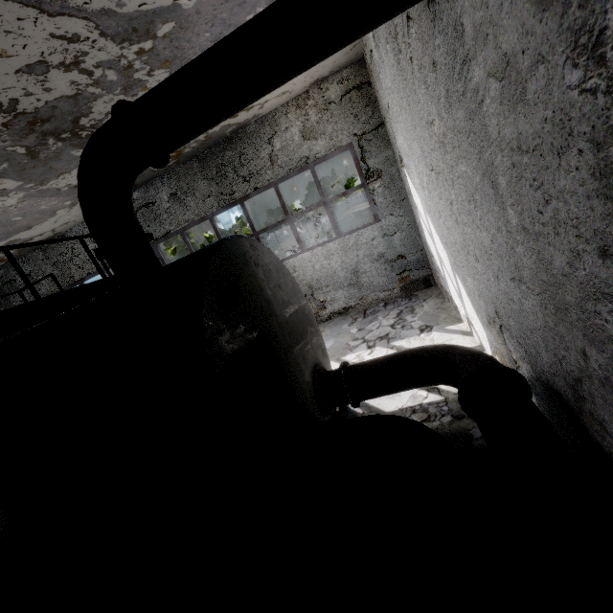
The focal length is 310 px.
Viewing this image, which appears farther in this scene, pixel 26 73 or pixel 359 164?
pixel 359 164

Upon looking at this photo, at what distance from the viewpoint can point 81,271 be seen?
1249 cm

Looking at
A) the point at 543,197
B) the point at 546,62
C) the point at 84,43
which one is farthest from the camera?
the point at 84,43

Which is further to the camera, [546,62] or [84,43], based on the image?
[84,43]

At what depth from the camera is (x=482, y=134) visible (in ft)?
8.73

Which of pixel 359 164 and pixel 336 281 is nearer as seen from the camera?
pixel 359 164

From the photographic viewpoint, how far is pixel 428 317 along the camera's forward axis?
26.6 feet

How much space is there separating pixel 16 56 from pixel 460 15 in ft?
17.4

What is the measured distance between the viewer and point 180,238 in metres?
49.9

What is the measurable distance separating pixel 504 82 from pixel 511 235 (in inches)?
49.0

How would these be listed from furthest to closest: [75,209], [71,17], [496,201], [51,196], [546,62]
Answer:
[75,209] > [51,196] > [71,17] > [496,201] > [546,62]

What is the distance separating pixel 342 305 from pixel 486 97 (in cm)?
866

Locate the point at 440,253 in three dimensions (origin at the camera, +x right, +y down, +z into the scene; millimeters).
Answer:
(3092, -1230, 7094)

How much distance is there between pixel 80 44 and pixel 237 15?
237 centimetres

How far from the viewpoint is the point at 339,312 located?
11.0 meters

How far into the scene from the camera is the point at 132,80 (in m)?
5.37

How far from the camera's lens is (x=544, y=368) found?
3131 millimetres

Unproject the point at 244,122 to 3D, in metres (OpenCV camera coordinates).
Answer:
(-1.86, -5.54, 9.21)

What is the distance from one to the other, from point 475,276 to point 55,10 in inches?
251

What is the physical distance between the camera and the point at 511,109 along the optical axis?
2068mm

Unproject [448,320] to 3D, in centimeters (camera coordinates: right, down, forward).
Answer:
(350, 34, 754)

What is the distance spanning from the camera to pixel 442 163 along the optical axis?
4207mm

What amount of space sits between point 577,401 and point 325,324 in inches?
336
